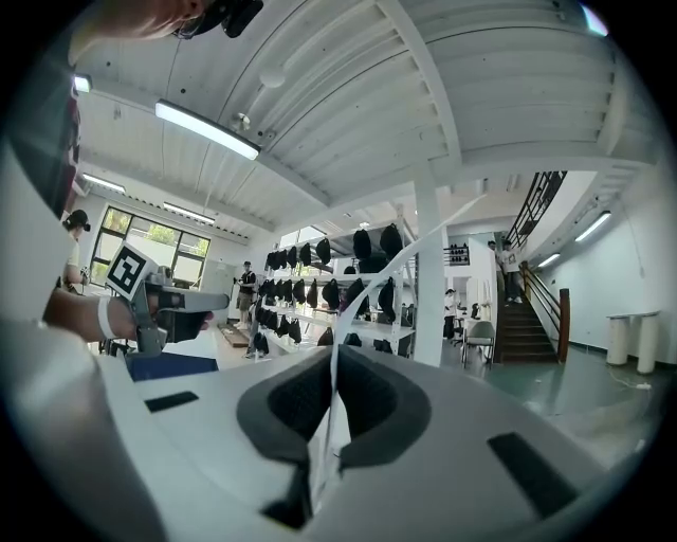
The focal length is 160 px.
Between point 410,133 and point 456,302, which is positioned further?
point 456,302

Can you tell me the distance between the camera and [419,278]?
4.401ft

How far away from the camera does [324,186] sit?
7.449 ft

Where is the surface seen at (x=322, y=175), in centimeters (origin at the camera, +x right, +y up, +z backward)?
(-21.9, 128.9, -202.8)

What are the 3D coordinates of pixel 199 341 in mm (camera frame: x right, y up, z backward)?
(-1230, -655, -1073)

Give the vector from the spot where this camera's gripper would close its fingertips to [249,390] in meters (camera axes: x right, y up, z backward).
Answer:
(-0.030, 0.002, 0.055)

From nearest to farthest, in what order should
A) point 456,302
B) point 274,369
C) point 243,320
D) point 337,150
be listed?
point 274,369, point 337,150, point 243,320, point 456,302

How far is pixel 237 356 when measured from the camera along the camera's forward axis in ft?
7.508

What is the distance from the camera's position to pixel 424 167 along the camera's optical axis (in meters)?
1.500

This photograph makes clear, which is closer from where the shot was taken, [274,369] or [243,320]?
[274,369]

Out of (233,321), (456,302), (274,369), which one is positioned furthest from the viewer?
(456,302)

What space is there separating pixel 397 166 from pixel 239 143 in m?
1.773

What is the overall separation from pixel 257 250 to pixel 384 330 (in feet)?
14.565

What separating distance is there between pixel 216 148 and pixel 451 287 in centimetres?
716.1

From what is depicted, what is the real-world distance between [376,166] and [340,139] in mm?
570

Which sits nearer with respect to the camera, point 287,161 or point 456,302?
point 287,161

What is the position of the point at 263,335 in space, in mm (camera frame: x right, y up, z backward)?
(-1011, -921, -1971)

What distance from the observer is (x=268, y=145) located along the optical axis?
1.541 m

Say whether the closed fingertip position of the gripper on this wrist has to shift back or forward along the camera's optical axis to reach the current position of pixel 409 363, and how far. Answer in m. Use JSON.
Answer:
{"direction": "back", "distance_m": 0.031}

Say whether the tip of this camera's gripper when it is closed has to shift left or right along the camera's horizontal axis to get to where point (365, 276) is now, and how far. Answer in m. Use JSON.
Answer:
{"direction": "right", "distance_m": 0.215}

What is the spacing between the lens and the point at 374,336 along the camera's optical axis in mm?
1033

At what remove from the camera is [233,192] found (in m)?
2.483

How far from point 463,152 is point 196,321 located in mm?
2343

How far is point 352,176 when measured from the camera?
1.991 m

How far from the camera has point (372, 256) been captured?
141.4cm

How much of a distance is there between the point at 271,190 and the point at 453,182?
2646 mm

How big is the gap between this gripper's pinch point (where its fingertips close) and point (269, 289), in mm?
2099
